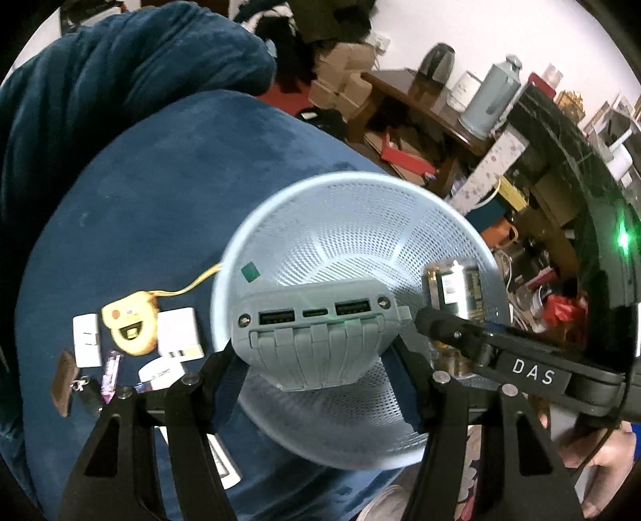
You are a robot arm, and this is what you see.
If you measured from the camera, would the grey-blue power bank near (317,337) or the jar near (457,285) be closer?
grey-blue power bank
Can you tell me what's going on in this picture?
A black gripper reaches over a white perforated basket holding a grey plastic device and a clear container, set on a round blue cushioned surface with small items scattered beside it and a cluttered room behind.
How far away from the viewer does the pale blue perforated basket near (361,225) sit (inches)? No need to be exact. Number only.
11
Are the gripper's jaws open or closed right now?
The gripper is open, with its two jaws spread apart.
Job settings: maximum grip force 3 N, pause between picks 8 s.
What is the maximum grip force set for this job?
The maximum grip force is 3 N.
